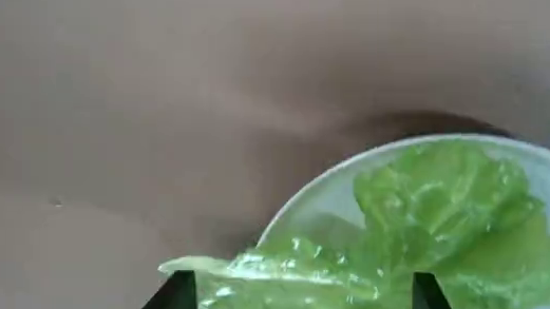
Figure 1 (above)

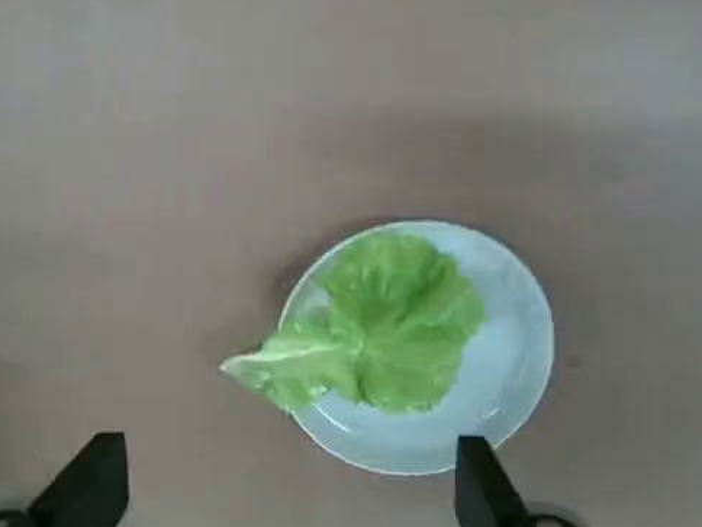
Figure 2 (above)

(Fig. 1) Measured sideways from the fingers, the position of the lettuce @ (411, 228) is 1.7 in right.
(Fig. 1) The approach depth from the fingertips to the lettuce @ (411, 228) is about 0.6 in.
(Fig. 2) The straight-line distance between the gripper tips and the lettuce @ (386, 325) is 8.3 in.
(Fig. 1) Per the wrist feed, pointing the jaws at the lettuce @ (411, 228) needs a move up.
